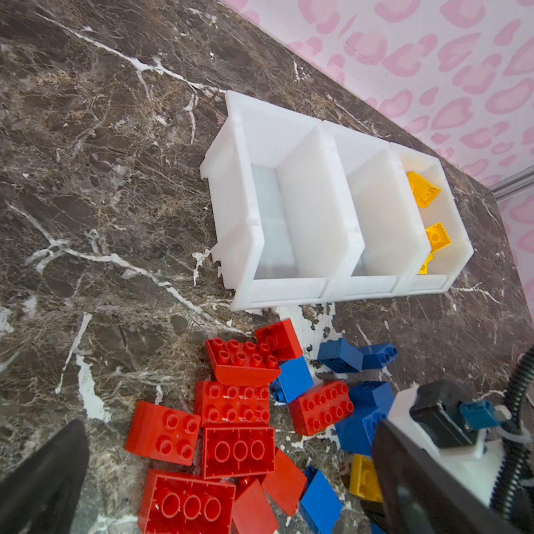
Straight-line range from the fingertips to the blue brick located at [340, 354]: 0.238m.
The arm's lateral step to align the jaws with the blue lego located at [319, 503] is 0.079m to the right.
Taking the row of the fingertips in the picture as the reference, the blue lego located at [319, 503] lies below it.
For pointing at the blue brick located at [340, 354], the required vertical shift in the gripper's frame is down.
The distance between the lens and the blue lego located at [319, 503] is 0.260m.
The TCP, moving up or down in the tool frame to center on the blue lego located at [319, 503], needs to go 0.202m down.
